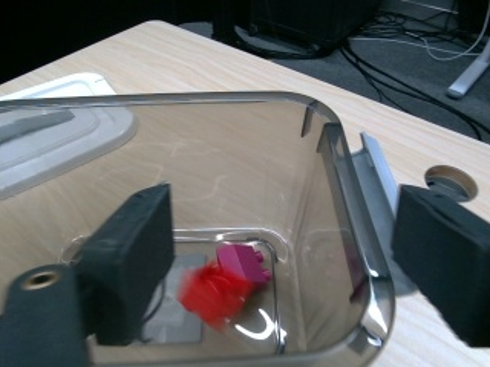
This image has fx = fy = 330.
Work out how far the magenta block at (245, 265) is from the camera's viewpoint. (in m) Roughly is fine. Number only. 0.24
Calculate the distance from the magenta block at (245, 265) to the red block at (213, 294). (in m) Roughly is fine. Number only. 0.03
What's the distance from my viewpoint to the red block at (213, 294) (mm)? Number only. 224
